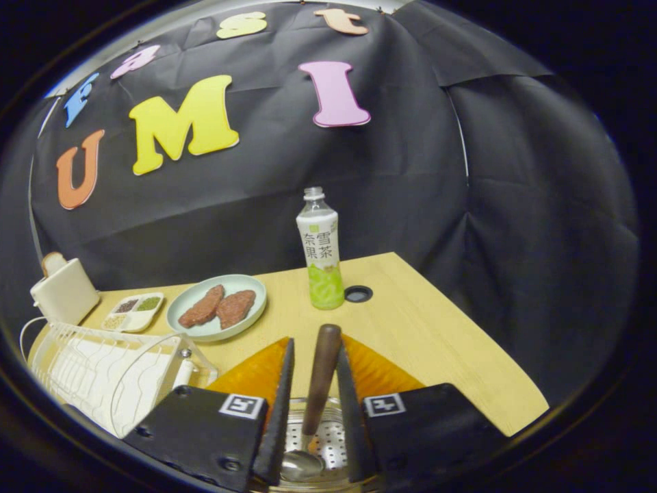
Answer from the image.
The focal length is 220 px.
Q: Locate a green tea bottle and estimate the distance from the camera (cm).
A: (319, 253), 32.0 centimetres
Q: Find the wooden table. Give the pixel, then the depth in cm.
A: (439, 349), 23.8 centimetres
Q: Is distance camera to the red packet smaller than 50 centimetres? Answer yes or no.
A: Red packet not visible.
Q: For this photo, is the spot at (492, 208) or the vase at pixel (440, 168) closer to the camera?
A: No vase in view.
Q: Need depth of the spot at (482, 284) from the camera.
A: 62.7 centimetres.
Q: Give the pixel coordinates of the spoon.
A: (323, 370)
